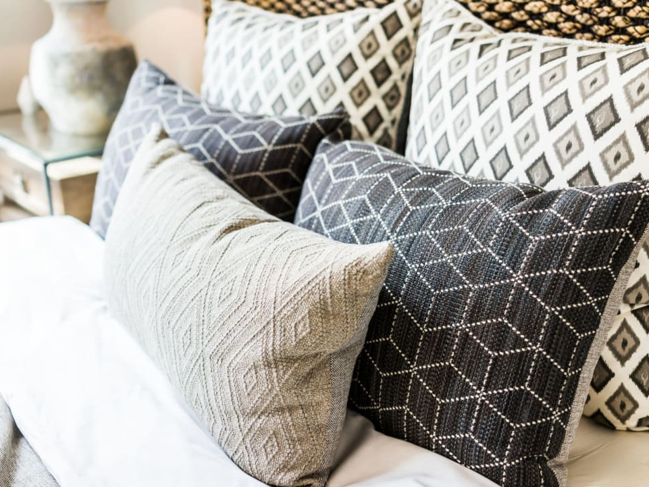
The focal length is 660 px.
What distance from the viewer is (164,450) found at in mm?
749

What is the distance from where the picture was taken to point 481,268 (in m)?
0.74

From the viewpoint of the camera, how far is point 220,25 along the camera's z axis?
147cm

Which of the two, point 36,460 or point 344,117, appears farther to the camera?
point 344,117

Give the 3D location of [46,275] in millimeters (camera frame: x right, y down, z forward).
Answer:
(-460, 53, 1087)

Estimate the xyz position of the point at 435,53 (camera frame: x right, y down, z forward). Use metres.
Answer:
(0.18, -0.31, 1.09)

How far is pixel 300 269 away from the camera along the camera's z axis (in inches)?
28.0

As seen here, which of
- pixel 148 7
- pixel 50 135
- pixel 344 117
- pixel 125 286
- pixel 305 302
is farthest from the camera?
pixel 148 7

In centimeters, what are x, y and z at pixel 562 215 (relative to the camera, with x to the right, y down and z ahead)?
(26, -3, 73)

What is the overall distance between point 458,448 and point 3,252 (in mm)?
849

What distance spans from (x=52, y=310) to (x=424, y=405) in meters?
0.58

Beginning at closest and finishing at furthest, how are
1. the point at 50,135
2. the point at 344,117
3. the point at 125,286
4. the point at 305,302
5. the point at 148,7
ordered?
1. the point at 305,302
2. the point at 125,286
3. the point at 344,117
4. the point at 50,135
5. the point at 148,7

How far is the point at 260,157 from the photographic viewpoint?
114cm

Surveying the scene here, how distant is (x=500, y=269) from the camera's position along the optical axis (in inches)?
29.0

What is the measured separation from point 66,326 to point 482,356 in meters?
0.60

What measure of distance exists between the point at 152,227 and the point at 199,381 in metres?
0.24

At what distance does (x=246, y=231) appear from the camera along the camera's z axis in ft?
2.65

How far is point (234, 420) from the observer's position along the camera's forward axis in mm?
741

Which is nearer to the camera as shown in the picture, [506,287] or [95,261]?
[506,287]

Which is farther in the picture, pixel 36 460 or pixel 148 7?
pixel 148 7

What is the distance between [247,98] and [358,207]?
574 millimetres

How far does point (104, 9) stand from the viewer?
1.74 metres

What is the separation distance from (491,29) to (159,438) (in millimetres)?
828
